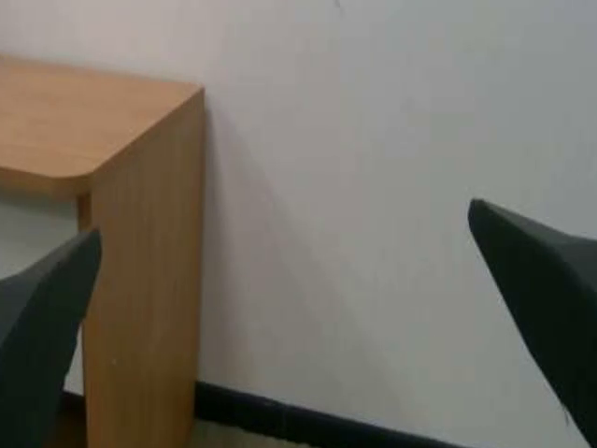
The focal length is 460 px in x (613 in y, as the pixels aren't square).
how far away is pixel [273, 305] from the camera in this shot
Seen from the camera, pixel [273, 305] lies at a depth of 75.3 centimetres.
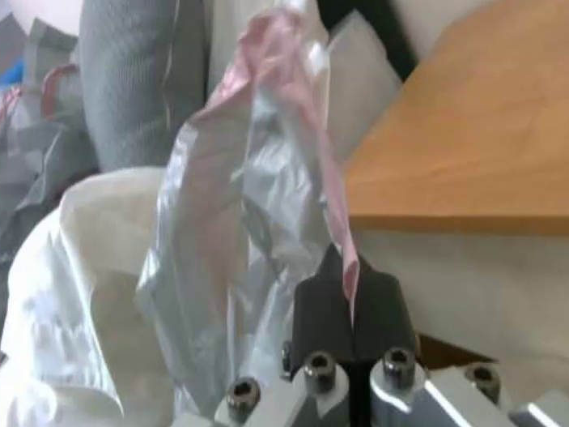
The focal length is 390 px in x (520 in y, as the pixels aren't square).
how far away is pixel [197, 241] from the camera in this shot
Seen from the camera, pixel [197, 241] lies at a depth of 17.2 centimetres.
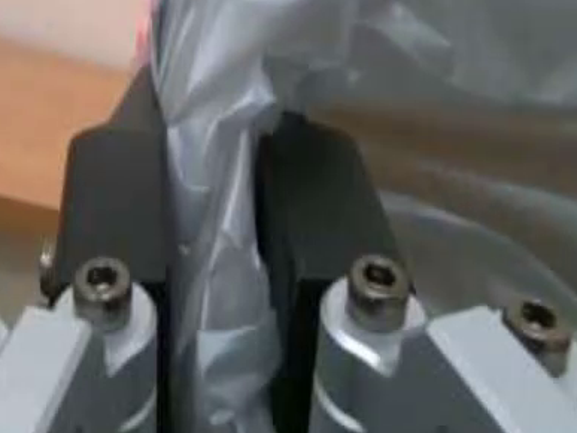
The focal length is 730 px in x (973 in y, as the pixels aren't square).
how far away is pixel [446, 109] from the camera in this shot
Seen from the camera, pixel [446, 109] lies at a depth of 14.8 centimetres.
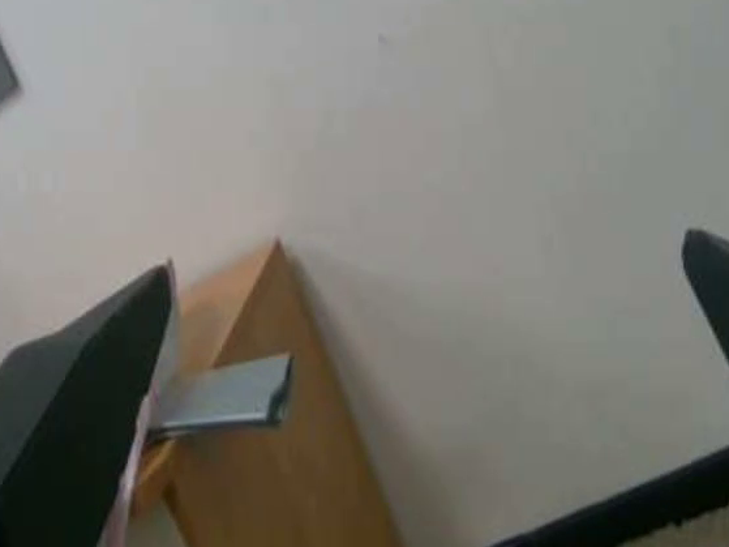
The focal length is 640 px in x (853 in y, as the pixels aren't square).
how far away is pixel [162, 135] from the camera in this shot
Seen from the camera, pixel [162, 135] lies at a depth of 72.2 centimetres.
